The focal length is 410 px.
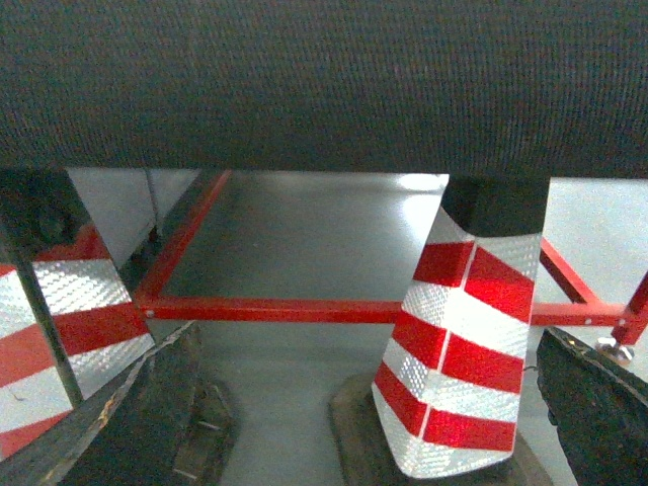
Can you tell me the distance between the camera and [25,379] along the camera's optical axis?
47.9 cm

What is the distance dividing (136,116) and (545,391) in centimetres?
13.4

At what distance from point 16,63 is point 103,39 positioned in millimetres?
25

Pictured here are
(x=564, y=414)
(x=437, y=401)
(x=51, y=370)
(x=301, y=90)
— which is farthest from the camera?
(x=437, y=401)

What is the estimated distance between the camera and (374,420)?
31.55 inches

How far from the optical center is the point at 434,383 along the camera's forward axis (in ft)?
1.875

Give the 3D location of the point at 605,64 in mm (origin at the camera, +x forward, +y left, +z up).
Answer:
(108, -72, 50)

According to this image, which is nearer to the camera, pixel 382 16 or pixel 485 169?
pixel 382 16

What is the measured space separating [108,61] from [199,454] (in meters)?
0.734

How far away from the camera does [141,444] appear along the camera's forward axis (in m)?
0.076

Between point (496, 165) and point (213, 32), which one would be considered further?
point (496, 165)

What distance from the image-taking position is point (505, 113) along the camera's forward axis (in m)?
0.115

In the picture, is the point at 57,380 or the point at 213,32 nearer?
the point at 213,32

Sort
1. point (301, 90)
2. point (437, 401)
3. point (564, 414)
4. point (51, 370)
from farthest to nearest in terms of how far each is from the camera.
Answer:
point (437, 401) > point (51, 370) > point (301, 90) > point (564, 414)

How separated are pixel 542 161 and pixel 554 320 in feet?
2.990

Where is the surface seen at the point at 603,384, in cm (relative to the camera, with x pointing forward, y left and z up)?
(8.0, -5.3, -2.6)

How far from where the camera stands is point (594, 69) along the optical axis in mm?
108

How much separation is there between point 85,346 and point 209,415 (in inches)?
12.74

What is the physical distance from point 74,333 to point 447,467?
1.850 feet

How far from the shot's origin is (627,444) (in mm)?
73

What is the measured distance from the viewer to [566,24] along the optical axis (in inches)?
4.16

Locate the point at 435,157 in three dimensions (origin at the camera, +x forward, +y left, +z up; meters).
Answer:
(0.128, -0.032, 0.030)

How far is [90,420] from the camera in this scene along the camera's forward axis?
67 millimetres
